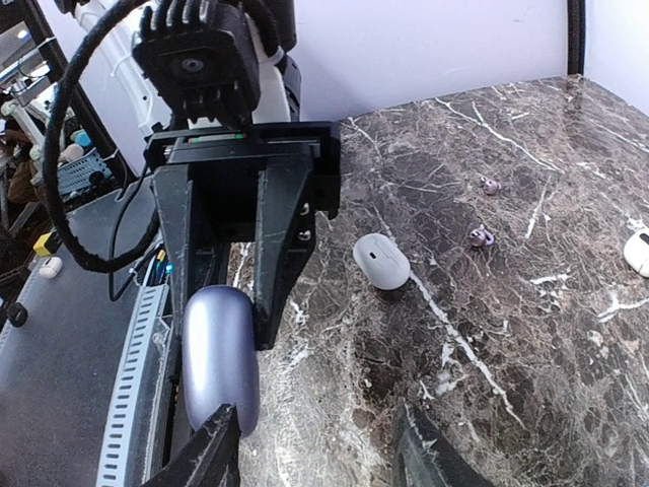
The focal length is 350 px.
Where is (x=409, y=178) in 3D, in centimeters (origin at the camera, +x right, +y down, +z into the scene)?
(11.8, -8.2, 41.7)

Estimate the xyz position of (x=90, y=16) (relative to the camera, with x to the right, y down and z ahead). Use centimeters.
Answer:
(-25.3, -25.7, 27.7)

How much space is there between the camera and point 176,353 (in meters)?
0.32

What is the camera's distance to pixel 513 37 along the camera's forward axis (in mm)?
527

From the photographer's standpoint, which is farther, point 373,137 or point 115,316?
point 373,137

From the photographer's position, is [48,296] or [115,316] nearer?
[115,316]

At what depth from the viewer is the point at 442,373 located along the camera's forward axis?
240 millimetres

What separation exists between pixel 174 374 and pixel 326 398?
15.4cm

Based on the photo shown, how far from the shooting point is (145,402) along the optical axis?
0.29 m

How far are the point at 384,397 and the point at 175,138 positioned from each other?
0.736ft

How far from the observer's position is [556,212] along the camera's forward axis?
309mm

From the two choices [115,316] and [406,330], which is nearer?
[406,330]

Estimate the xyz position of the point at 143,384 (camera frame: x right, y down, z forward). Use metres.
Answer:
(-0.173, 0.141, 0.303)

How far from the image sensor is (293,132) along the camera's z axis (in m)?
0.16

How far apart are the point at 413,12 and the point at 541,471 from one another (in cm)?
65.8

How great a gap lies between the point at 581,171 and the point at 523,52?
1.255 ft

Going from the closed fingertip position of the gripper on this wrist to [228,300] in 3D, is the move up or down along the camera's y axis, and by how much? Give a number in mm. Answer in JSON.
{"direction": "up", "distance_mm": 31}

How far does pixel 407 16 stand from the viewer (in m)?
0.51

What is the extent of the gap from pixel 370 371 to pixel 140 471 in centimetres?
22.3

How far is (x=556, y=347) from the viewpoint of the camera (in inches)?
8.66

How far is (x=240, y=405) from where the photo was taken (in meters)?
0.11

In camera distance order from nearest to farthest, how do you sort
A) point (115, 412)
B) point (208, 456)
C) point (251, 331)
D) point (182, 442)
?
point (208, 456), point (251, 331), point (182, 442), point (115, 412)

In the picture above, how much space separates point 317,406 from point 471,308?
0.490 feet

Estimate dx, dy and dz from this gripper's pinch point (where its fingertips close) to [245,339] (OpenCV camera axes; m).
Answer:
(-0.025, -0.018, 0.028)

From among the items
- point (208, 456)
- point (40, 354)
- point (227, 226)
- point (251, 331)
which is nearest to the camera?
point (208, 456)

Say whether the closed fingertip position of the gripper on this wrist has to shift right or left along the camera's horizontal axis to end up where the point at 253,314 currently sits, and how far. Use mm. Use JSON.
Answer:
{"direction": "left", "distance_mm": 24}

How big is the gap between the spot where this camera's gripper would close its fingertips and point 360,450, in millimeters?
159
